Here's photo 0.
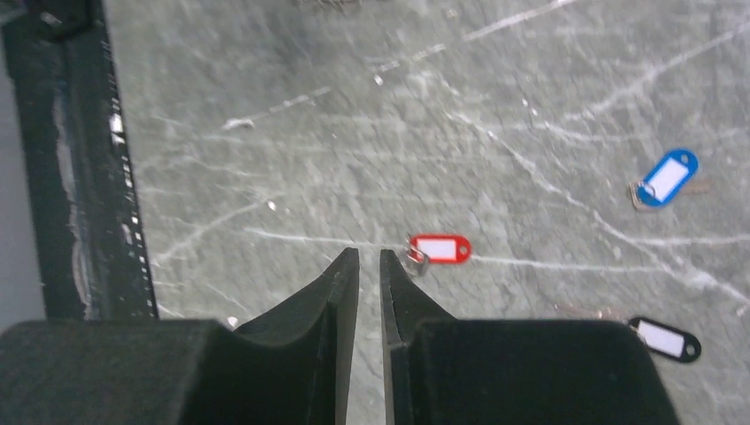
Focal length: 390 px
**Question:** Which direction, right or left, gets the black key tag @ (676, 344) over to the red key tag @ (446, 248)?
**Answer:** left

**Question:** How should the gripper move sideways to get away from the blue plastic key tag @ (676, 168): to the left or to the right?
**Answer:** left

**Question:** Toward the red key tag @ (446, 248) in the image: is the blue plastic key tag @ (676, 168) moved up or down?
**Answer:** down

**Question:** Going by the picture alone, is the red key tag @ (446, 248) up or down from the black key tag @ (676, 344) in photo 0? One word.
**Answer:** up

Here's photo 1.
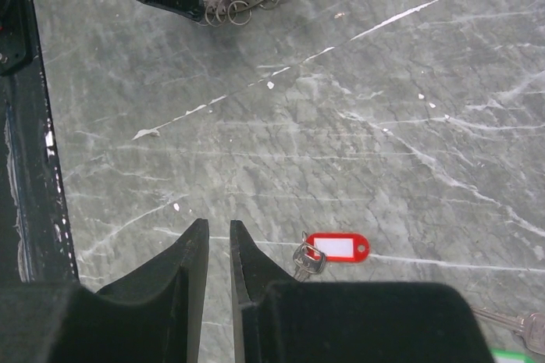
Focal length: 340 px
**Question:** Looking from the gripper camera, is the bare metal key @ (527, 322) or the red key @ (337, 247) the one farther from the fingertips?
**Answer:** the bare metal key

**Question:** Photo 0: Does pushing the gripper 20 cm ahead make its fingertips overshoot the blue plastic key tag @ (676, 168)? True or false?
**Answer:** true

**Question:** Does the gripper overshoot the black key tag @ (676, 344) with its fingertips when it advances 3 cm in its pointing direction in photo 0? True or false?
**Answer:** true

